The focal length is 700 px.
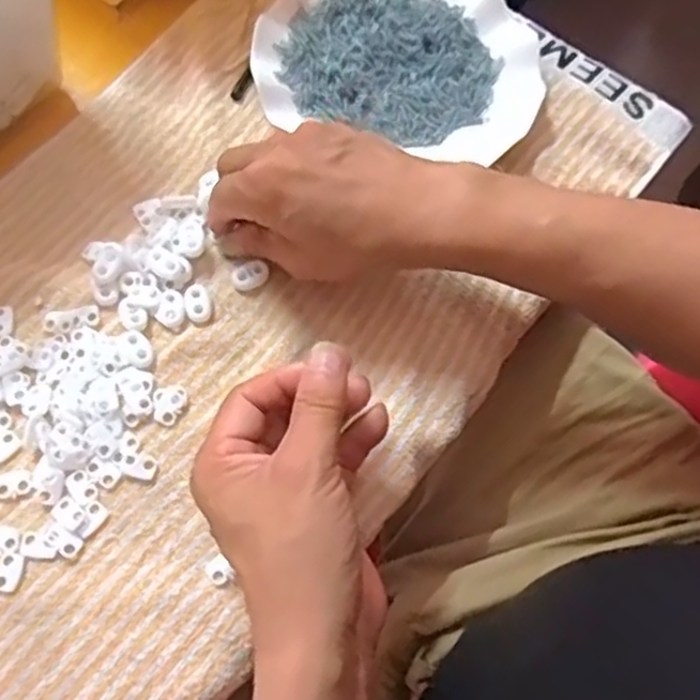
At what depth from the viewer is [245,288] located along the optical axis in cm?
40.5

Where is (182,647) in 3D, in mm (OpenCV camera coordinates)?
(-80, 142, 328)

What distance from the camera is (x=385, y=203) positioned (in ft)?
1.138

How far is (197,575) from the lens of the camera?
34.3 cm

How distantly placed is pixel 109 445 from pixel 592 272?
0.256m

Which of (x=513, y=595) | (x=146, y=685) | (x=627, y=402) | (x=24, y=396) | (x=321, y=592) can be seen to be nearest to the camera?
(x=321, y=592)

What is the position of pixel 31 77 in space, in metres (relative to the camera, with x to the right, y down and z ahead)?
(-0.196, -0.168, 0.411)

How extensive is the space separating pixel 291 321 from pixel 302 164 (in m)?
0.095

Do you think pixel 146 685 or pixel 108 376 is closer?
pixel 146 685

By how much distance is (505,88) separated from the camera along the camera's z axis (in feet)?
1.549

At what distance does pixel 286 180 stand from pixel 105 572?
0.213 metres

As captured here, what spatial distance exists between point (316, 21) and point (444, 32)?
0.087m

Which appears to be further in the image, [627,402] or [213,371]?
[627,402]

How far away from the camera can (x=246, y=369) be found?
15.27 inches

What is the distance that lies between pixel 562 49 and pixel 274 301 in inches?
11.20

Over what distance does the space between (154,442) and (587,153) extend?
0.345 meters

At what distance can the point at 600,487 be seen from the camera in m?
0.443

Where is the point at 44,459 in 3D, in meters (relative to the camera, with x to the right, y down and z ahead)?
(-0.160, 0.057, 0.350)

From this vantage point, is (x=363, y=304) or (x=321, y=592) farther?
(x=363, y=304)

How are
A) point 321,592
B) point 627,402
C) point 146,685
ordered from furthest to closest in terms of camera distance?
1. point 627,402
2. point 146,685
3. point 321,592

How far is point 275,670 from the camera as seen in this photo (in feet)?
0.845

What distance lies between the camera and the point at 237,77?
0.467m

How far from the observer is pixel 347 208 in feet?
1.133
